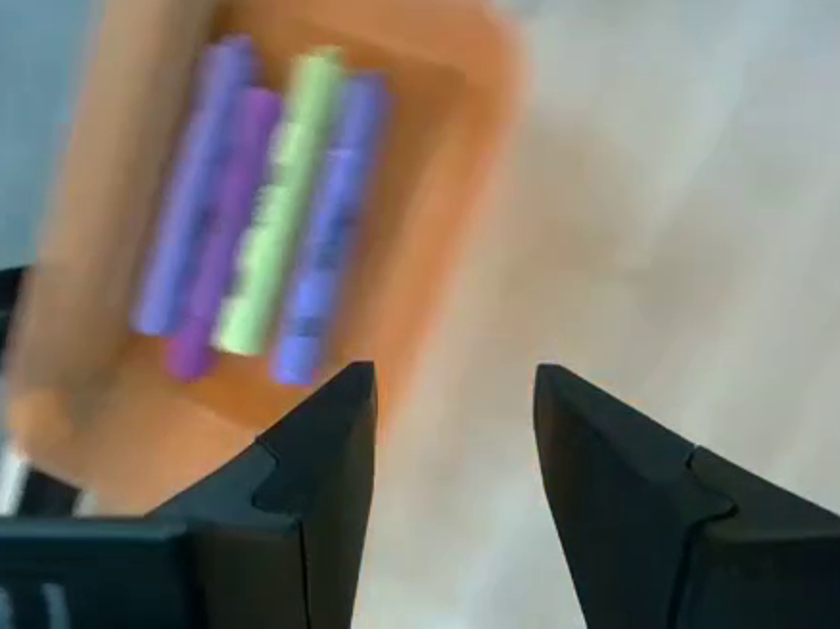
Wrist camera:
The orange bin seen at (129, 430) is the goal: which vertical direction on screen gets the green marker seen at (300, 139) there?
(A) up (B) down
(B) down
With the gripper camera fixed, should the orange bin seen at (129, 430) be shifted right or left to centre it horizontally?
(A) right (B) left
(A) right
For the purple marker seen at (363, 100) to reach the location of the orange bin seen at (129, 430), what distances along the camera's left/right, up/down and forward/back are needed?
(A) left by 9.1 cm; down by 12.2 cm; forward by 1.5 cm (B) left by 9.1 cm; up by 12.2 cm; forward by 1.5 cm (C) right by 9.1 cm; down by 12.2 cm; forward by 1.5 cm (D) right by 9.1 cm; up by 12.2 cm; forward by 1.5 cm
(A) left by 9.1 cm; down by 12.2 cm; forward by 1.5 cm
